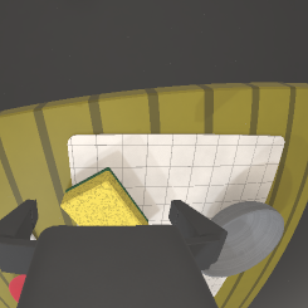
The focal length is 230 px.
Question: what depth is the spot at [70, 123] at
a: 208 mm
b: 325 mm
Answer: a

Question: Looking at this photo, would you say the sponge near [102, 203] is nearer to the camera than the bowl near [245, 237]?
a: Yes
b: No
Answer: a

Question: How far off is the spot at [85, 172] from whoever took this picture?
a: 232 mm
b: 113 mm
Answer: a

Question: Compare the depth of the spot at [261, 29] and the spot at [254, 204]; which is closer to the camera?
a: the spot at [254, 204]
b: the spot at [261, 29]
Answer: a

Question: Which of the spot at [14, 14] and the spot at [275, 28] is at the greater distance from the camera?
a: the spot at [275, 28]
b: the spot at [14, 14]
Answer: a

